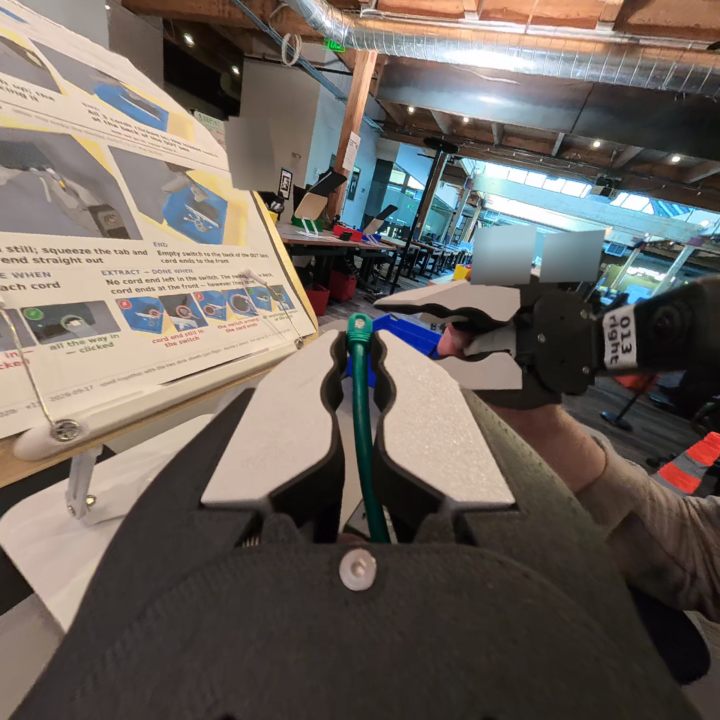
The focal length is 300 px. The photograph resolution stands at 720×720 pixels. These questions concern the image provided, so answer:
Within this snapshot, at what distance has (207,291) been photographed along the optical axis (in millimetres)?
268

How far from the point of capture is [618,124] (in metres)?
3.144

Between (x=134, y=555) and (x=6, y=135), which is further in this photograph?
(x=6, y=135)

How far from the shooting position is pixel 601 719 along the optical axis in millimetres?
36

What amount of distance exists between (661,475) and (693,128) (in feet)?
12.575

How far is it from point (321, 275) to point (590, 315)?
3.495 meters

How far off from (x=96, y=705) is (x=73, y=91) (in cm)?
37.7

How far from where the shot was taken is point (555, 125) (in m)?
3.354

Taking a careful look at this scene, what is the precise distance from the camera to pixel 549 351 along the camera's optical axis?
0.208 m

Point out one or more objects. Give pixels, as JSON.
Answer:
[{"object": "thin green ethernet cord", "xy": [360, 405]}]

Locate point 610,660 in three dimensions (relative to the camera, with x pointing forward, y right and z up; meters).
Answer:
(0.040, 0.033, -0.040)

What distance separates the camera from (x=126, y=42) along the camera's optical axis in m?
4.922

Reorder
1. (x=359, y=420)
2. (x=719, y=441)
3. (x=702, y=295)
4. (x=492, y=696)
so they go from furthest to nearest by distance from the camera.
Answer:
1. (x=719, y=441)
2. (x=702, y=295)
3. (x=359, y=420)
4. (x=492, y=696)

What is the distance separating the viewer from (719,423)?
2711 millimetres

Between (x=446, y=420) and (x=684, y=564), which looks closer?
(x=446, y=420)

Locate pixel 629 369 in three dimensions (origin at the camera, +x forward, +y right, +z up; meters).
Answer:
(0.189, 0.169, -0.006)

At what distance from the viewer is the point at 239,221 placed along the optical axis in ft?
1.073

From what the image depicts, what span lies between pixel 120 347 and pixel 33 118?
16.6 cm
